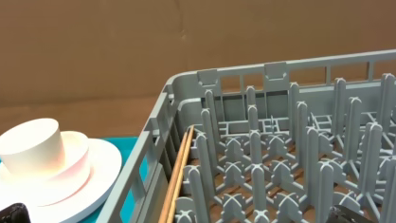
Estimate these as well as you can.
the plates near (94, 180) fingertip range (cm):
32.9
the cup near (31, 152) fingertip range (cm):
30.8
